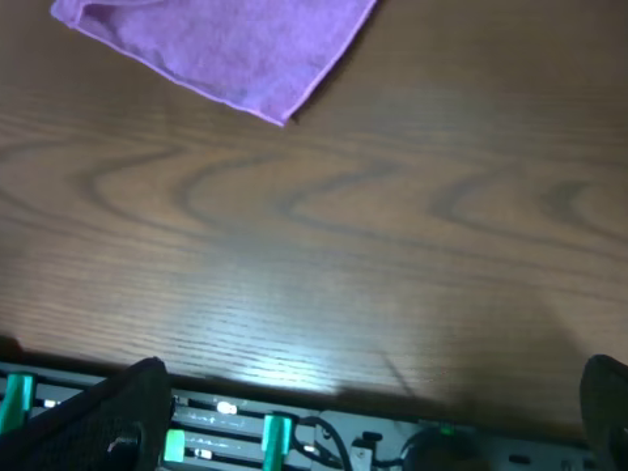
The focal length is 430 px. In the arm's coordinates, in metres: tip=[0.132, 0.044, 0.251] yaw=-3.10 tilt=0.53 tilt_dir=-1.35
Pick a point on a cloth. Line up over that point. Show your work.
Cloth: pixel (249, 51)
Going straight down, the gripper lands at: (403, 304)
Error right in the picture ≈ -0.139 m
Error up in the picture ≈ 0.225 m
Picture right, in the arm's axes = (cos(yaw), sin(yaw)) = (cos(-3.10), sin(-3.10)) = (-0.999, -0.042)
Picture up, in the arm's axes = (-sin(yaw), cos(yaw)) = (0.042, -0.999)
Move = error right · picture right + error up · picture up = -0.139 · (-0.999, -0.042) + 0.225 · (0.042, -0.999) = (0.148, -0.219) m
New position = tip + move = (0.132, 0.044) + (0.148, -0.219) = (0.280, -0.175) m
Distance to move = √(0.148² + (-0.219)²) = 0.264 m
Lined up before moving (within 0.02 m)? 0.264 ≥ 0.02, so no
